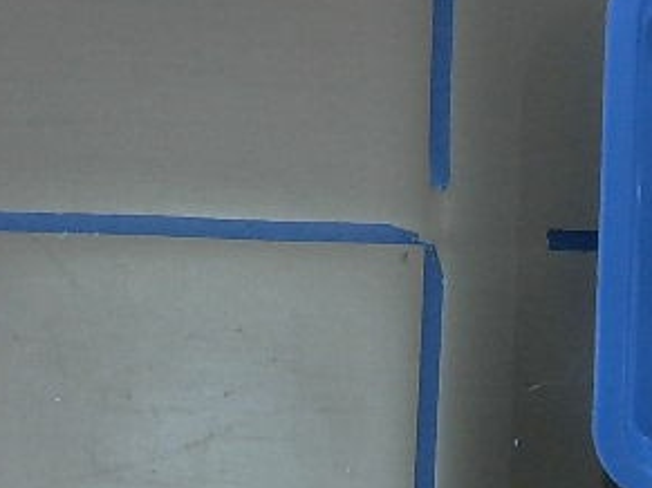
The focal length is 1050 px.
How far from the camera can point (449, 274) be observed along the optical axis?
51.4 cm

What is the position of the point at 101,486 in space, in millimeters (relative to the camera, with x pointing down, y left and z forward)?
(123, 112, 542)

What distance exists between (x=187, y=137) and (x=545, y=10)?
0.603 ft

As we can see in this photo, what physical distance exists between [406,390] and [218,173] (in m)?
0.142

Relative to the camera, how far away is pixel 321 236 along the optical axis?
1.695 ft

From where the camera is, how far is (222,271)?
0.523 meters

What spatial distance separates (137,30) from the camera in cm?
51.4

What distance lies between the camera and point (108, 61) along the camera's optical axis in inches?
20.37

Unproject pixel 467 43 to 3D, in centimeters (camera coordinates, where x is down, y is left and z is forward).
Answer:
(-9.6, -6.8, 49.9)

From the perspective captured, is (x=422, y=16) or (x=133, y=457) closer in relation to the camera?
(x=422, y=16)

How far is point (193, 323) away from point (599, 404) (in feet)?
0.660

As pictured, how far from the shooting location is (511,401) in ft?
1.707

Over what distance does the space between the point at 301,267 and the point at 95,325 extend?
107mm

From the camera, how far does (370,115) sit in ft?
1.667

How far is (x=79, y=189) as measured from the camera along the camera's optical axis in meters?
0.527

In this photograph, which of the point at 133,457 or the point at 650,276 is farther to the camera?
the point at 133,457
